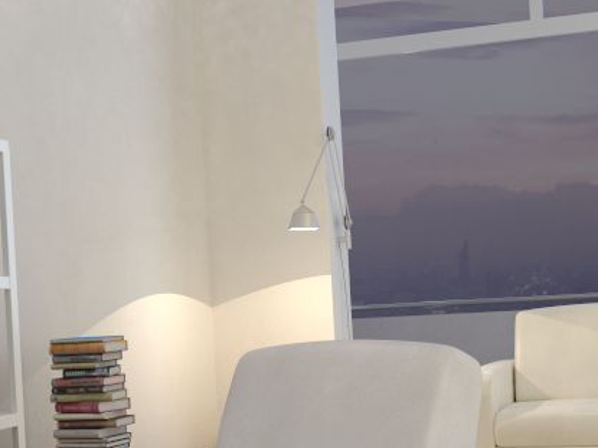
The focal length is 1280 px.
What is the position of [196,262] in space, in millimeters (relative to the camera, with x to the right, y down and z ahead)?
(-561, 215, 6997)

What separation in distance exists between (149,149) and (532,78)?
9.20m

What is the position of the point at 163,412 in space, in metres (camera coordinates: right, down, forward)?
(-0.69, 0.96, 6.45)

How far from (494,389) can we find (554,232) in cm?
902

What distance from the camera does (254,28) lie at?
7134 mm

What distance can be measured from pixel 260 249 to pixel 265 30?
1207 mm

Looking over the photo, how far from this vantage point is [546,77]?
15.0 m

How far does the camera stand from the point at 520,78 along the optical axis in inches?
586

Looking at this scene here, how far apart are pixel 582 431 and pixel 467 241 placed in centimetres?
863

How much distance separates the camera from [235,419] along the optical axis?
10.1 ft

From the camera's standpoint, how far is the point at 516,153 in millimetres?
14790

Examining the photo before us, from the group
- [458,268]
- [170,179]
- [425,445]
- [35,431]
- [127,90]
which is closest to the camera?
[425,445]

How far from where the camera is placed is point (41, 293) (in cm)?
539

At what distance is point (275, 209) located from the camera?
23.1ft

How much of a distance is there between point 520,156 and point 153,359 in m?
9.16

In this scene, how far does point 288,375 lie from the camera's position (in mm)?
3022

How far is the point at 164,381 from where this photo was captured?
6493mm

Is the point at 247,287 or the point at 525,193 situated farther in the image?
the point at 525,193

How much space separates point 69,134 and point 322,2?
1981mm

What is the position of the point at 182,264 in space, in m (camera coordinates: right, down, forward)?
(-0.62, 0.22, 6.81)

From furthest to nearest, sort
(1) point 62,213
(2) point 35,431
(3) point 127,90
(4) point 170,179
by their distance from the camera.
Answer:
(4) point 170,179 → (3) point 127,90 → (1) point 62,213 → (2) point 35,431

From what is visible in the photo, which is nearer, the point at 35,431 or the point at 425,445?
the point at 425,445

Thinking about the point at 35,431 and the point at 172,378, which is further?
the point at 172,378
